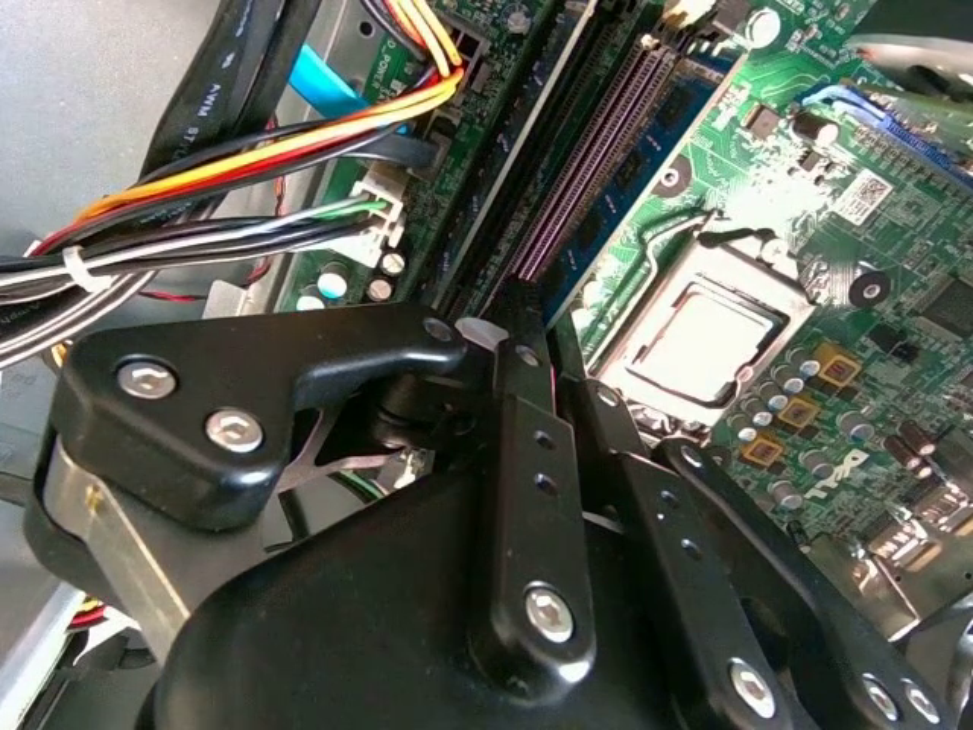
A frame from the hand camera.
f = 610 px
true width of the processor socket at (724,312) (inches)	2.1
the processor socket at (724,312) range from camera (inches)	6.9
